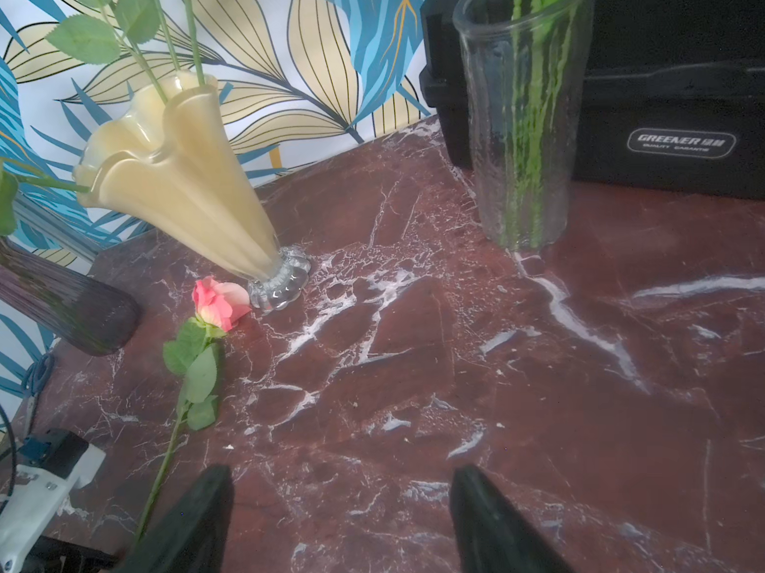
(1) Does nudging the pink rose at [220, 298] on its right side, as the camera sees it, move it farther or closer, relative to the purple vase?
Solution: Closer.
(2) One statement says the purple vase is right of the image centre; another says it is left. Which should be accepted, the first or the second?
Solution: The second.
